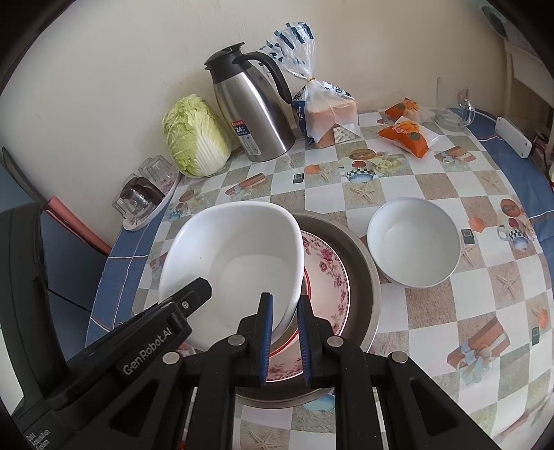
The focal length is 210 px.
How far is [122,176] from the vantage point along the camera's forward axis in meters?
0.69

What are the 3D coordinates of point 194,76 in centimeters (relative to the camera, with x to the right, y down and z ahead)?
(-22.7, -43.9, 39.1)

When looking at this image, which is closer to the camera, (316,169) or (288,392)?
(288,392)

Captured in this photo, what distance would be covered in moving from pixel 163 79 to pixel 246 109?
312 millimetres

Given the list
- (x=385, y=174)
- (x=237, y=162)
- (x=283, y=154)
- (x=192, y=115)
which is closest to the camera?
(x=385, y=174)

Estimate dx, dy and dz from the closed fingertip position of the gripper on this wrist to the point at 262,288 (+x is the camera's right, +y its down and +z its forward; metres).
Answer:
(-0.015, -0.001, 0.039)

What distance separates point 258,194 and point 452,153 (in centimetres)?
40.6

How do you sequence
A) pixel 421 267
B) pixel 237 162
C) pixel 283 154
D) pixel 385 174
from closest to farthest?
pixel 421 267 → pixel 385 174 → pixel 283 154 → pixel 237 162

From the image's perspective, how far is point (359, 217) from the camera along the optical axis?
0.986 ft

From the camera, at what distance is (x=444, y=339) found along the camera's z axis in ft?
0.57

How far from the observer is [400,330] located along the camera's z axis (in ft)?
0.66

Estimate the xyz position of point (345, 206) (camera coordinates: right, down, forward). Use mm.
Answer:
(102, -59, 320)

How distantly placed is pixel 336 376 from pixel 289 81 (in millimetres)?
460

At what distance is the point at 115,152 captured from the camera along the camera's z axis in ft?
1.91

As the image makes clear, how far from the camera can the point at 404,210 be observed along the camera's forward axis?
0.23 metres

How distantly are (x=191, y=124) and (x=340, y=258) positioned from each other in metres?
0.40

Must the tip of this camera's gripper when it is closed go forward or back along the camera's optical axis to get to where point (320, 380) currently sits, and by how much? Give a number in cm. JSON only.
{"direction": "back", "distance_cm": 6.5}

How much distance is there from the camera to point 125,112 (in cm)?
45.1

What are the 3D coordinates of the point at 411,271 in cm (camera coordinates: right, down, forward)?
(16.0, 3.3, 22.3)

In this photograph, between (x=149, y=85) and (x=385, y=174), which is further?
(x=149, y=85)

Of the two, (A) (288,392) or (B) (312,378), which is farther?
(A) (288,392)

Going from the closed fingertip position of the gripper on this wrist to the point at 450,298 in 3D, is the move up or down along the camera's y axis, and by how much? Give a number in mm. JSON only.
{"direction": "down", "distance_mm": 30}

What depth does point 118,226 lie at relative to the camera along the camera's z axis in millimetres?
1024

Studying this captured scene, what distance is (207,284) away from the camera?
16.0 centimetres

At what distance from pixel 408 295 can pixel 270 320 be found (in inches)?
7.91

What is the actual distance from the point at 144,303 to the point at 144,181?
0.33 metres

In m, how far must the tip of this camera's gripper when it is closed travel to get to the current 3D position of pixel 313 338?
0.05
